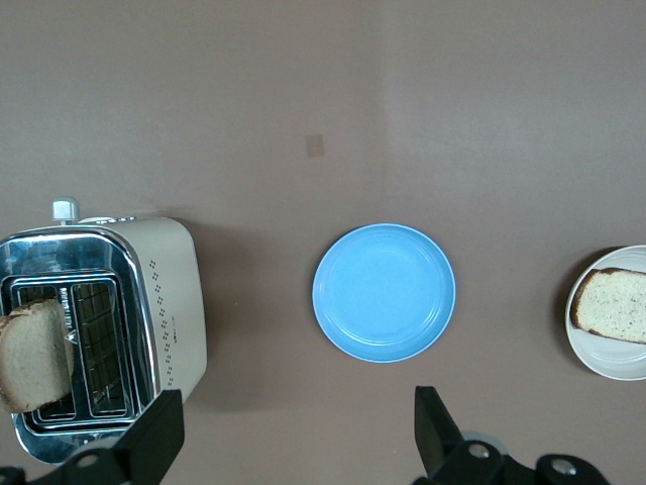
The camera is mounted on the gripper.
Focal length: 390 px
how far ahead along the gripper direction is the slice
203 mm
Looking at the image, is the slice situated on the gripper's left or right?
Left
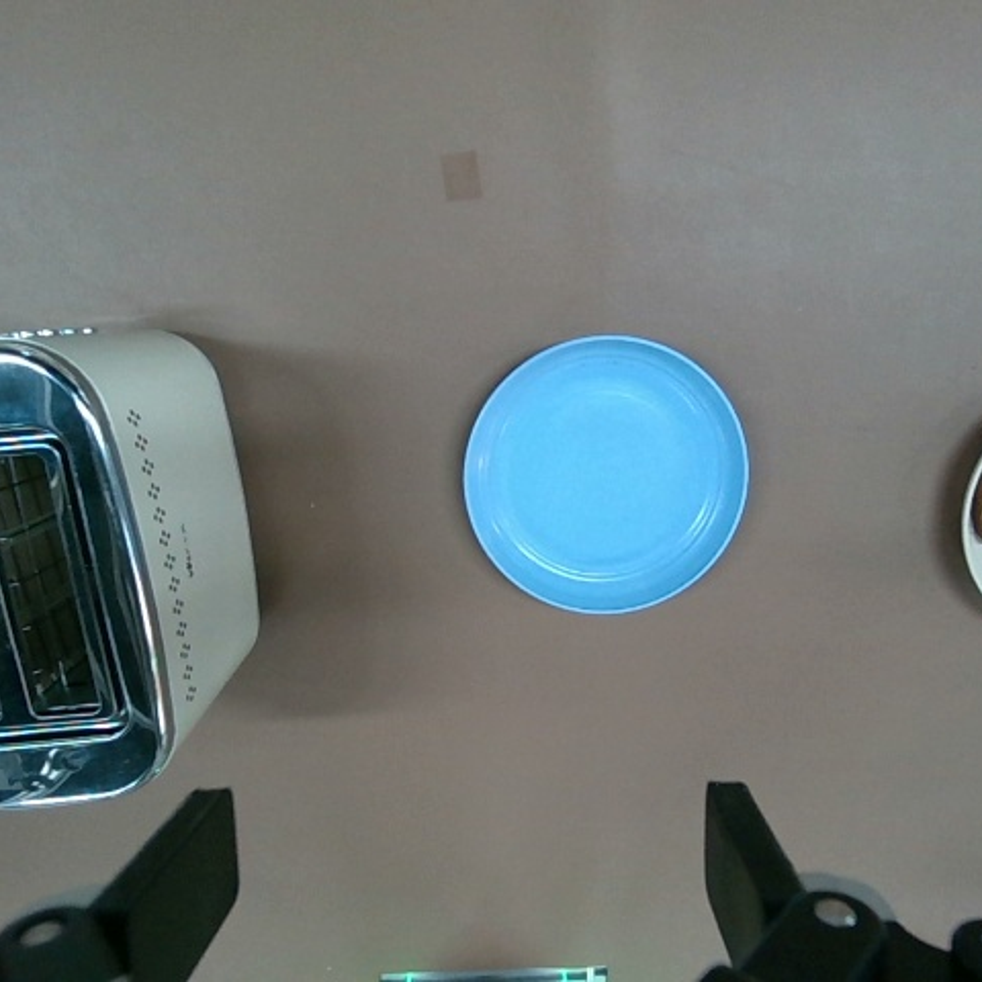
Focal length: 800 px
how far ahead along the gripper direction is the toaster @ (x=174, y=532)
279 mm
Looking at the image, is the toaster @ (x=174, y=532) situated on the gripper's left or right?
Left
